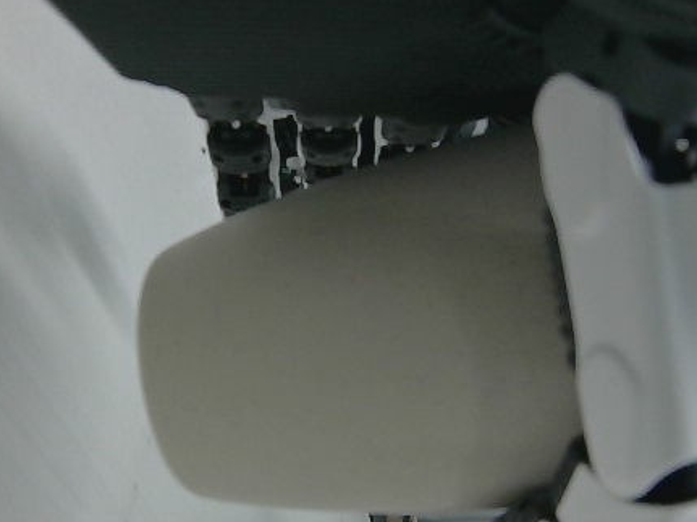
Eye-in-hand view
can see the beige cup	yep
